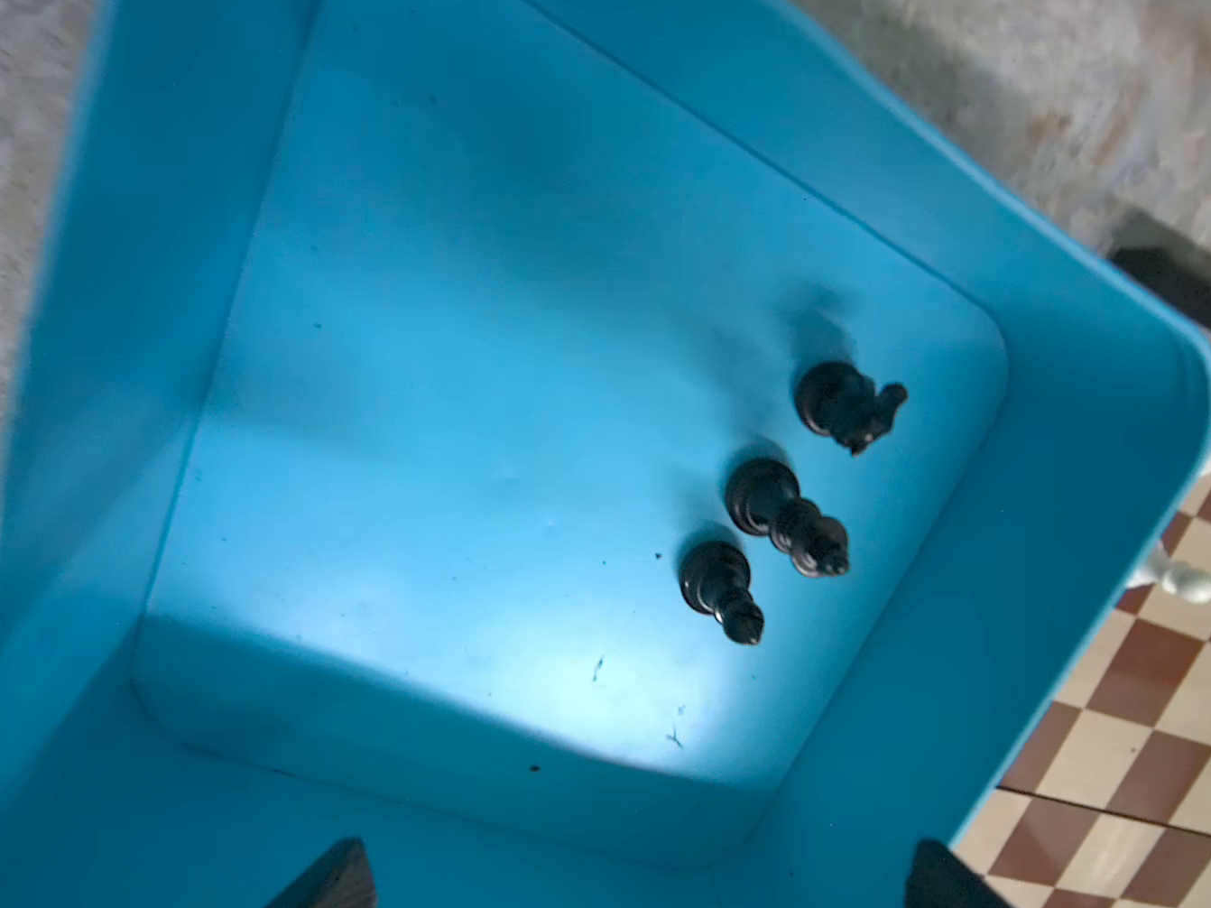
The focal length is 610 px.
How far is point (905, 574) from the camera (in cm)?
17.9
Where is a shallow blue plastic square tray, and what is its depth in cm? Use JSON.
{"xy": [472, 239], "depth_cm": 13.5}
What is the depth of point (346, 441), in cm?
14.4
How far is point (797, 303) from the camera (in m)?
0.15
